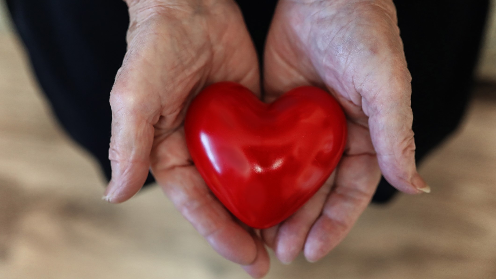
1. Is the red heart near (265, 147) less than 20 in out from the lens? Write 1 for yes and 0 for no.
1
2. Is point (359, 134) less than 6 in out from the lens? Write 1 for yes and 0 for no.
0
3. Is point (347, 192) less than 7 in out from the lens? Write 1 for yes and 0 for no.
0
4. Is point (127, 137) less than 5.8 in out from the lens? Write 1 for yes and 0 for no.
0
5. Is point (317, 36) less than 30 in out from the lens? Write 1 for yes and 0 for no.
1
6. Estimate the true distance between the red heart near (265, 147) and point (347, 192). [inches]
About 2.3 in.
